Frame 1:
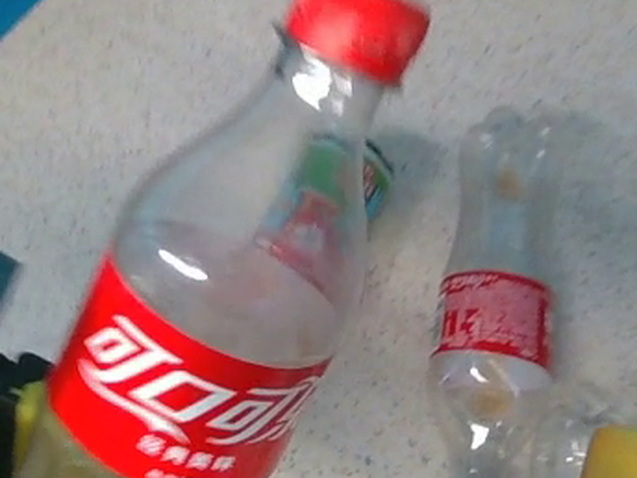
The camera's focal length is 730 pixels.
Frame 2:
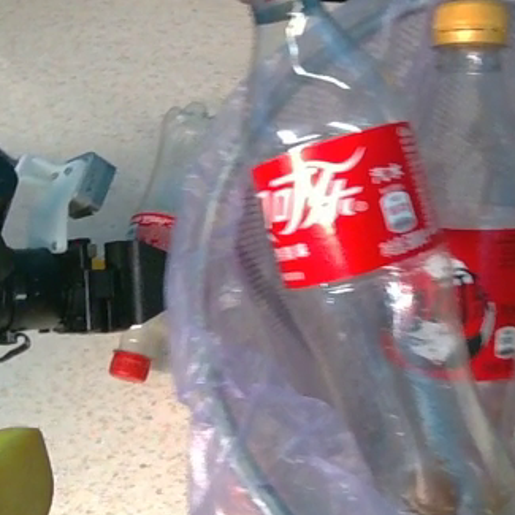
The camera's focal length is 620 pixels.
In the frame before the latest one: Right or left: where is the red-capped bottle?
left

